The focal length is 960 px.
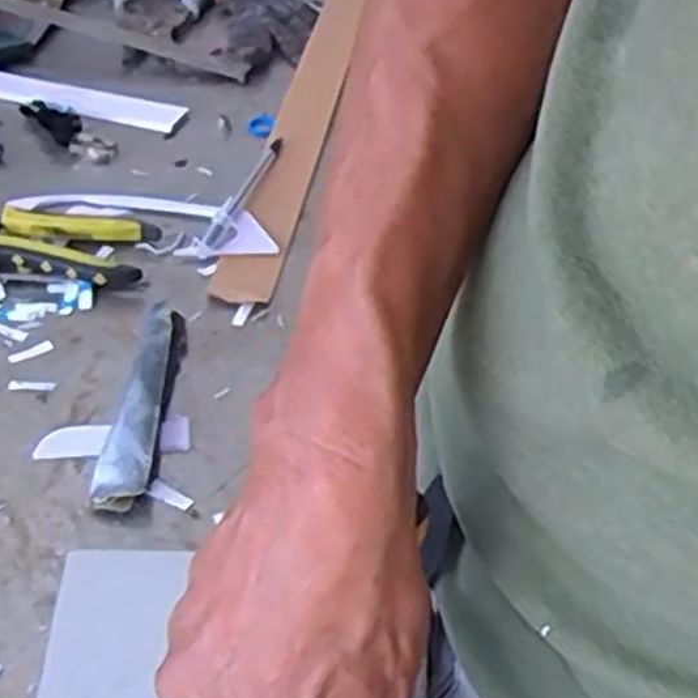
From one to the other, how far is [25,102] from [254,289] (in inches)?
10.98

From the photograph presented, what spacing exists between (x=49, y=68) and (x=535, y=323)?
2.069 ft

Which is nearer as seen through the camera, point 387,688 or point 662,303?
point 662,303

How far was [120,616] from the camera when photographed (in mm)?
407

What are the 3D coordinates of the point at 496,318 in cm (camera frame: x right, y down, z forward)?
(4.5, -0.9, 29.9)

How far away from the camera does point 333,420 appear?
0.271 m

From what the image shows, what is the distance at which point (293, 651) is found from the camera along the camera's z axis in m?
0.271

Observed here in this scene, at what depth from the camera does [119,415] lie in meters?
0.486

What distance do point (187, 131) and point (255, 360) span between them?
0.257m

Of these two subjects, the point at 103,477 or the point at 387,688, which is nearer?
the point at 387,688

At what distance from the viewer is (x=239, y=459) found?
480mm

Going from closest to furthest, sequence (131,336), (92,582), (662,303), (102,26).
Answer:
(662,303) < (92,582) < (131,336) < (102,26)

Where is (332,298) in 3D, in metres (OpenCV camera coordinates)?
(-0.005, -0.015, 0.294)

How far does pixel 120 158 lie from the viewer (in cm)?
68.4

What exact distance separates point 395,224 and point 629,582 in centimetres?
12.1

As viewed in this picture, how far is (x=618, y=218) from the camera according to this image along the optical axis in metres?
0.256

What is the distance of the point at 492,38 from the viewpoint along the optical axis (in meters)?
0.319

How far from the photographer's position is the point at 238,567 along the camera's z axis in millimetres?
280

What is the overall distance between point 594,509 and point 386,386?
2.66 inches

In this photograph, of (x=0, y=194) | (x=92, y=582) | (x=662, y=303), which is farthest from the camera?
(x=0, y=194)

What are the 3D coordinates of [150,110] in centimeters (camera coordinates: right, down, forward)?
(-15.0, -18.0, 73.0)

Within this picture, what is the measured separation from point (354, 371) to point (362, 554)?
5.2cm
